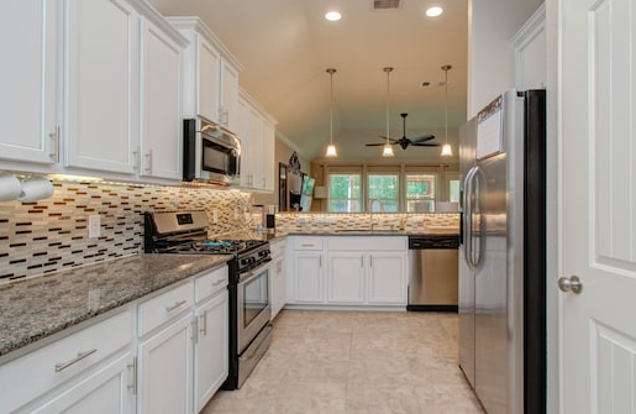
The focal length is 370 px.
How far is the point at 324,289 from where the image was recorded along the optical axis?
4365 millimetres

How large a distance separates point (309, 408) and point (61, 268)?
5.10ft

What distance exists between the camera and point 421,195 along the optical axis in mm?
9525

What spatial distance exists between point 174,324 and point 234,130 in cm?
184

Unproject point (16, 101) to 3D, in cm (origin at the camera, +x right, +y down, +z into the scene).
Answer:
(-98, -34, 127)

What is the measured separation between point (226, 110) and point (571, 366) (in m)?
2.66

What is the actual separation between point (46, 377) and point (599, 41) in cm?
195

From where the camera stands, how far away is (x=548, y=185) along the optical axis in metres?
1.55

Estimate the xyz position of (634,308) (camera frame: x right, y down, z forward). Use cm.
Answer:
(91, 29, 103)

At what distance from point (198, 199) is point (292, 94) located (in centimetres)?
269

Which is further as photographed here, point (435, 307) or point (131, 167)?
point (435, 307)

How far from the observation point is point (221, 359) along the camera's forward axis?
2.36 metres

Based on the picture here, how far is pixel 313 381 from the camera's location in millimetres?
2634

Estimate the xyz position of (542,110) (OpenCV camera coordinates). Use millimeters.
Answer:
(1069, -458, 1713)

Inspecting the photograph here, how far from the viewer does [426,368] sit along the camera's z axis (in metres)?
2.78

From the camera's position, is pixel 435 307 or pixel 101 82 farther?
pixel 435 307

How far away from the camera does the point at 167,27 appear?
7.25ft

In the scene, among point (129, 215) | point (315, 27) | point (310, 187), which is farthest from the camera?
point (310, 187)

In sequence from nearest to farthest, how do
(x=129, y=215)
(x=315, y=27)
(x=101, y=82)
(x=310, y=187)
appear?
(x=101, y=82) < (x=129, y=215) < (x=315, y=27) < (x=310, y=187)

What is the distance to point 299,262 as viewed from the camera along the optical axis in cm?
440

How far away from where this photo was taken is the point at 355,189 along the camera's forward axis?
9797 millimetres

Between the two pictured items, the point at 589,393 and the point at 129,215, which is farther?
the point at 129,215

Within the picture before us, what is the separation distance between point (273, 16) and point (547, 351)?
3.24m
